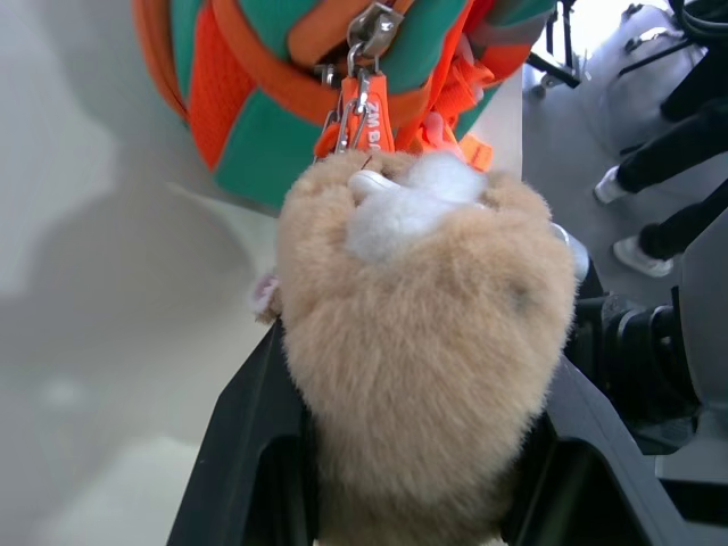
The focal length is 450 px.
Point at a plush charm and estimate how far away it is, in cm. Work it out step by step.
Location: (423, 289)
Opposite edges: (286, 348), (561, 348)
Span in the image = 561 - 286 = 275 px
Real span ≈ 3.9 cm
Depth = focal length · real span / span in the image = 450 · 3.9 / 275 = 6.4 cm
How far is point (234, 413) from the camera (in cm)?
6.3
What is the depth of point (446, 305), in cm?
5.7
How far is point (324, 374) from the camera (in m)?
0.061
